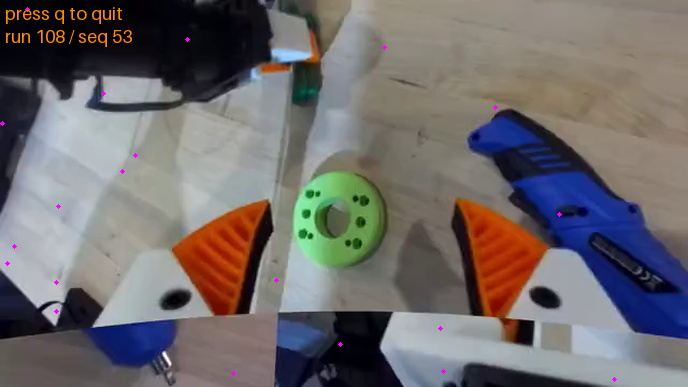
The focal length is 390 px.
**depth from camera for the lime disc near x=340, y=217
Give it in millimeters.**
Approximately 371 millimeters.

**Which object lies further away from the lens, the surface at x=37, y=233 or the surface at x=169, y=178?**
My answer is the surface at x=37, y=233.

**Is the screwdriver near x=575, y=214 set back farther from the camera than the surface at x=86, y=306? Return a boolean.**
False

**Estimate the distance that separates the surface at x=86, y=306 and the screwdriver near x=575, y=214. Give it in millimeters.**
The distance is about 581 millimeters.

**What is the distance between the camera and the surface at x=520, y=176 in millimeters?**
Estimated at 279 millimeters.

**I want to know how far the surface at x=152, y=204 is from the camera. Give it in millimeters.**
I'd estimate 499 millimeters.

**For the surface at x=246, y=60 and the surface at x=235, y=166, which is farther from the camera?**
the surface at x=235, y=166

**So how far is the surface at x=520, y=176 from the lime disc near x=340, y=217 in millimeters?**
I'd say 163 millimeters.

